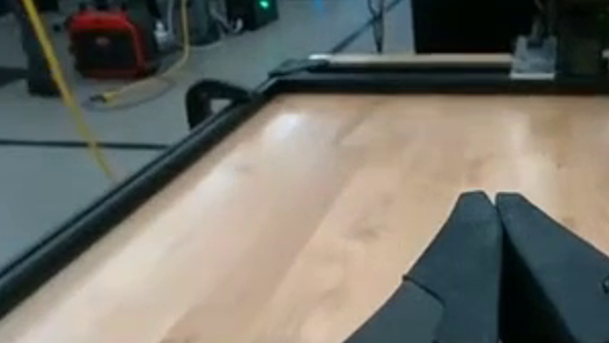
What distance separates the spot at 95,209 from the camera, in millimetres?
The depth is 563mm.
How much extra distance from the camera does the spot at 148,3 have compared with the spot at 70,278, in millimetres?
It's 4295mm farther away.
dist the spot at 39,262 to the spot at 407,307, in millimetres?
Approximately 473mm.
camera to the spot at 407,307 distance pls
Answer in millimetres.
I'd say 69mm.
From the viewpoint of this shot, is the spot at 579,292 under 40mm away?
No.
